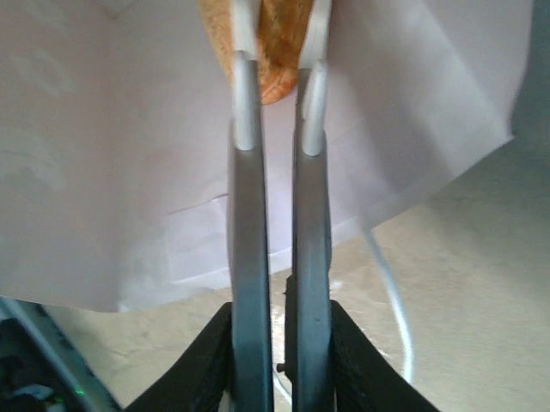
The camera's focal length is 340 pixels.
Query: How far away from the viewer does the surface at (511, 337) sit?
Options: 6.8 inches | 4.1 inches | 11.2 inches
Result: 6.8 inches
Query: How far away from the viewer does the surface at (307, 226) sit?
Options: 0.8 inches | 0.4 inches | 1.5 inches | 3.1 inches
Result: 3.1 inches
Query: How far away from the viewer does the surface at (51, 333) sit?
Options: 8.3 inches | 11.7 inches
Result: 11.7 inches
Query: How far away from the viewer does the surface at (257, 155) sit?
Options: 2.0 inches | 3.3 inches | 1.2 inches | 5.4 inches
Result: 3.3 inches
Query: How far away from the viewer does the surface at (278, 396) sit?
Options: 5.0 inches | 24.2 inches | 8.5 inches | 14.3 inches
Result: 8.5 inches
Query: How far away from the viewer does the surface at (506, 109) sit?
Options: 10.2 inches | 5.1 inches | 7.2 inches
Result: 7.2 inches
